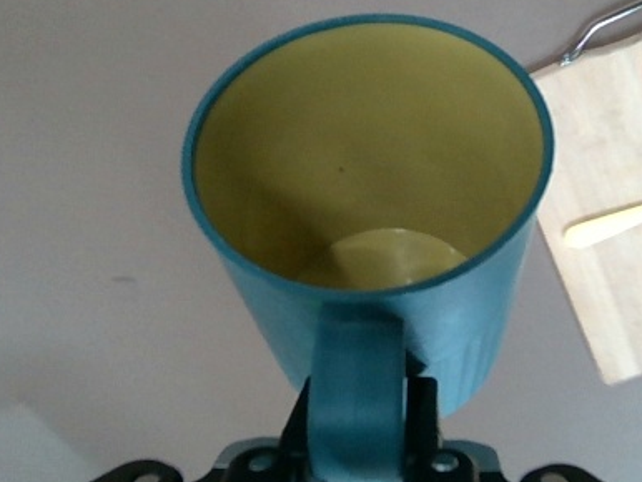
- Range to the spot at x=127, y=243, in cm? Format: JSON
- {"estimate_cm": 57.5}
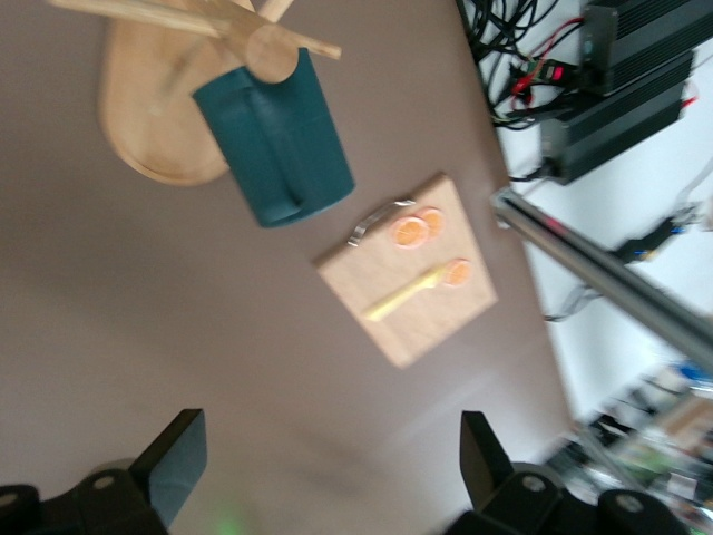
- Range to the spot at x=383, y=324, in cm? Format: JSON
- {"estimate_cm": 76.5}
